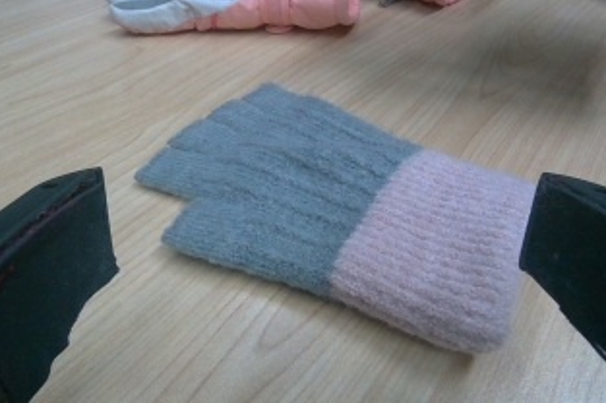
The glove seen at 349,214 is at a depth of 15.4 cm.
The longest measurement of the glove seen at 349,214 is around 15.2 cm.
